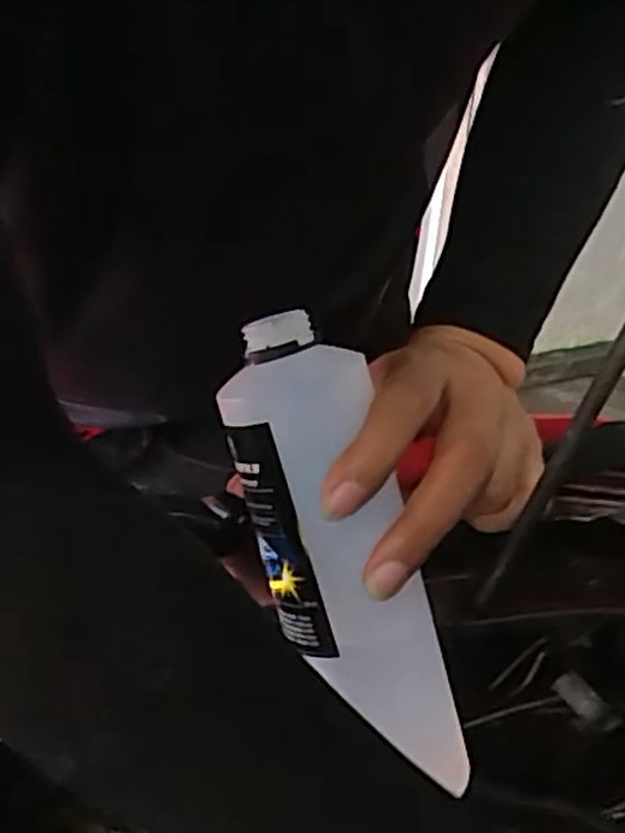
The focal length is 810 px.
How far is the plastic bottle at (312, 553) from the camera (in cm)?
32.7
